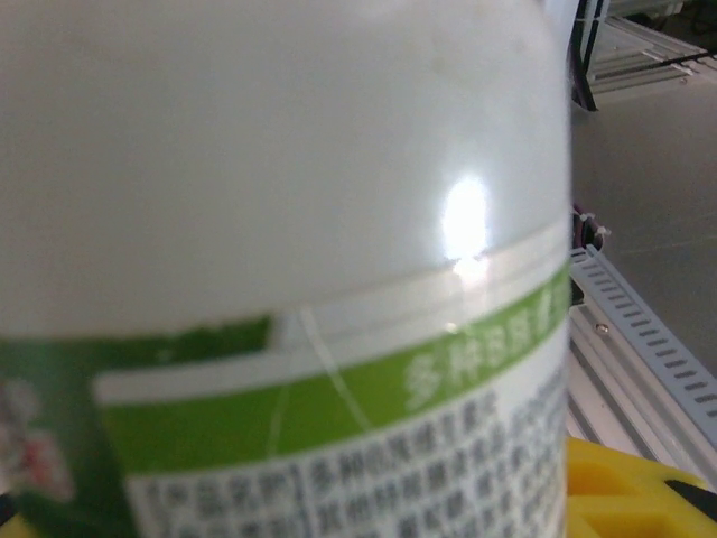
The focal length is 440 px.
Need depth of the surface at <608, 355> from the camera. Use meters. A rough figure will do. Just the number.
0.37

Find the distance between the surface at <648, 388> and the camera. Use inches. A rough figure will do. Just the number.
14

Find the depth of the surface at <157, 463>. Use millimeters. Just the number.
44

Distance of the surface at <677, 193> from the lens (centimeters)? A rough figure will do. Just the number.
51

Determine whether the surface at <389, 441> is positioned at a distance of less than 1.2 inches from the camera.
No

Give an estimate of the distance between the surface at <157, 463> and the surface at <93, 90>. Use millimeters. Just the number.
37

